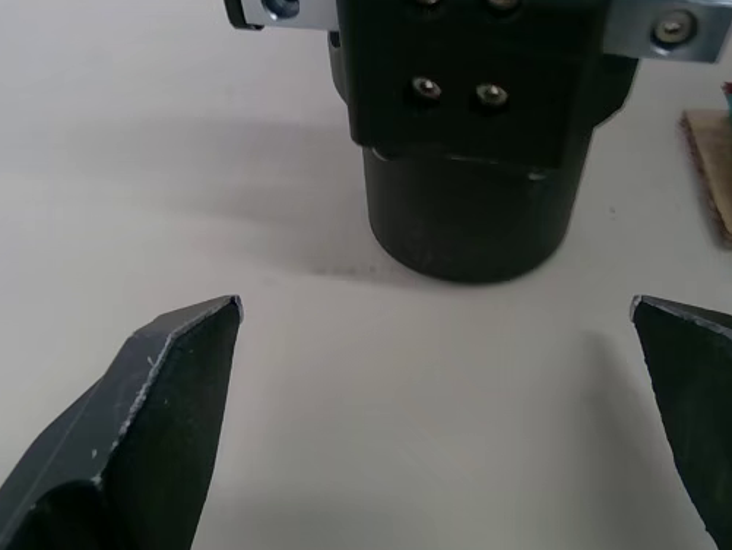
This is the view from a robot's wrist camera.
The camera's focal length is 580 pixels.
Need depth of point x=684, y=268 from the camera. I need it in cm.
12 centimetres
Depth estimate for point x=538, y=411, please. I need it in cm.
10 centimetres
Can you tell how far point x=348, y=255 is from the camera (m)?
0.13 metres
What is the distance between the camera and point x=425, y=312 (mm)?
121 millimetres
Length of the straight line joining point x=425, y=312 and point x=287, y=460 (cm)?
4 centimetres
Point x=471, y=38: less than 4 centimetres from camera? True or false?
false
